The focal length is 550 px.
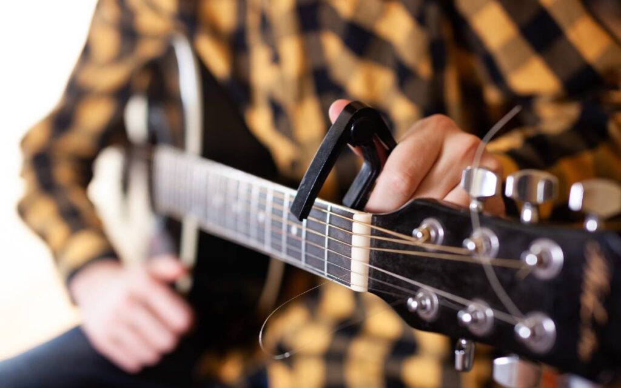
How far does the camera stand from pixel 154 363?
68 cm

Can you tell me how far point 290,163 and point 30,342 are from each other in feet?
2.74

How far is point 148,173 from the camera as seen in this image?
0.85 metres

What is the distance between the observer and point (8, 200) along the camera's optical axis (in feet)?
4.02

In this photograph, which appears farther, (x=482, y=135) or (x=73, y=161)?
(x=73, y=161)

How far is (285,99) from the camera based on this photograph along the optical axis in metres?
0.67

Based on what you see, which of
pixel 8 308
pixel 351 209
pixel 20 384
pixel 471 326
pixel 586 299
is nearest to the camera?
pixel 586 299

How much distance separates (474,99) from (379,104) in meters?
0.10

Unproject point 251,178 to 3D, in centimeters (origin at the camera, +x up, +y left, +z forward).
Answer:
(2, 6, 56)

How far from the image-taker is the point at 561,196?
1.31 ft

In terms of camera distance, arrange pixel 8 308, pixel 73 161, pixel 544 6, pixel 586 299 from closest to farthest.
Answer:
1. pixel 586 299
2. pixel 544 6
3. pixel 73 161
4. pixel 8 308

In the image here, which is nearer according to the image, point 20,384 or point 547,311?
point 547,311

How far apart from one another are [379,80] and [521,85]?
0.46 ft

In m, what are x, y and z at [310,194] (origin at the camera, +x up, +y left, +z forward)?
(0.00, 0.00, 0.37)

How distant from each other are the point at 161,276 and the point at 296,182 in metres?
0.23

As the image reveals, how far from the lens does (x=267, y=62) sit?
718 millimetres

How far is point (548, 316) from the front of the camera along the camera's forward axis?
11.0 inches

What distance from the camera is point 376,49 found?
58 centimetres

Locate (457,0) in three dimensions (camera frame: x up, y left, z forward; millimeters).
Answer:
(187, -142, 528)

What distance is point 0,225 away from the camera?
4.06 ft

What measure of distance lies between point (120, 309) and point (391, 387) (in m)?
0.34

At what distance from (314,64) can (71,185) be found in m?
0.44

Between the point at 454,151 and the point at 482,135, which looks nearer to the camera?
the point at 454,151
